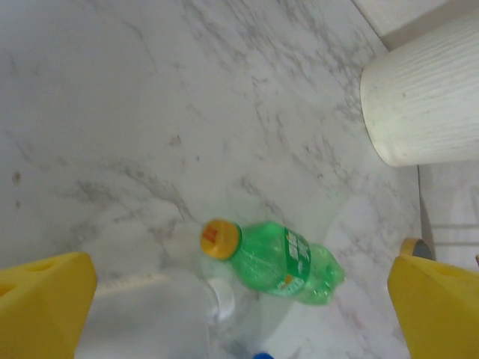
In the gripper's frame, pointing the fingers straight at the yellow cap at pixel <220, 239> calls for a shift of 1.6 cm to the left and 7.6 cm down.
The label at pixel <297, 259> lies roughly 16.7 cm from the fingertips.
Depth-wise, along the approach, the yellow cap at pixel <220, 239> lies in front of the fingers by 10.1 cm.
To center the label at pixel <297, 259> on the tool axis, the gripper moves 4.7 cm to the right and 11.1 cm down.
